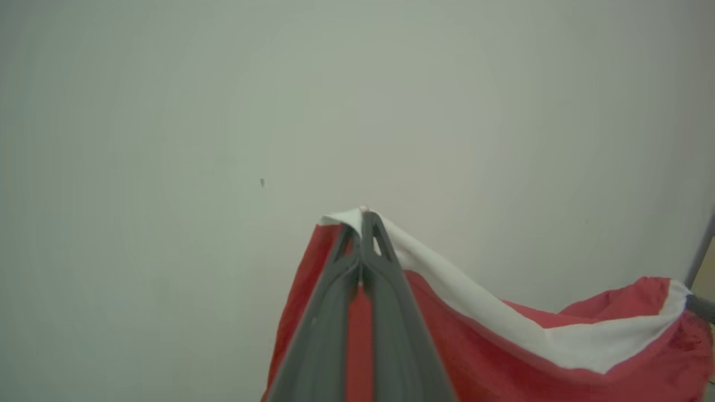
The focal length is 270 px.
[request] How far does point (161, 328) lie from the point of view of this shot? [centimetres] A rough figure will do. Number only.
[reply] 27
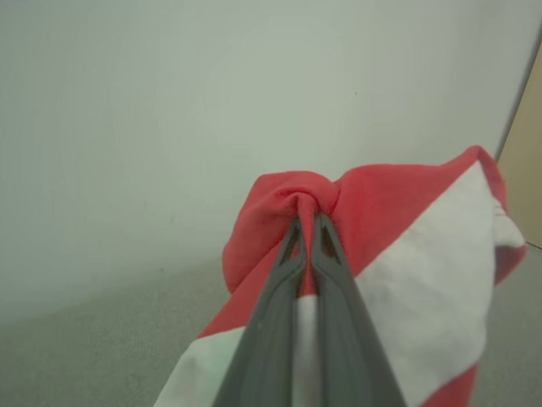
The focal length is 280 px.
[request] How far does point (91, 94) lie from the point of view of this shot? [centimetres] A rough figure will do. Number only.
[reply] 37
